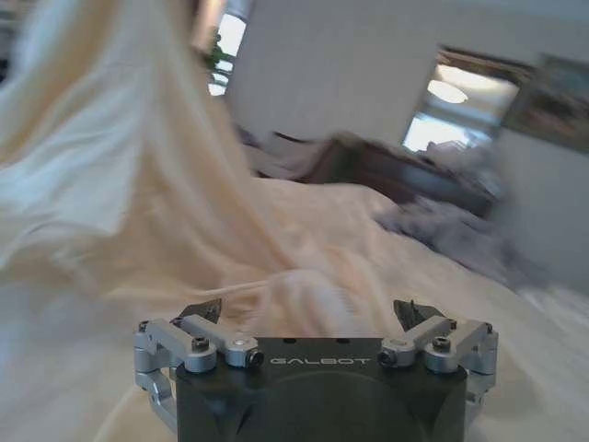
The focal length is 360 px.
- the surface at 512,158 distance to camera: 9.9 feet.
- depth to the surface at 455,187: 9.2 feet.
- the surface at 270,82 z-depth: 13.5 feet.
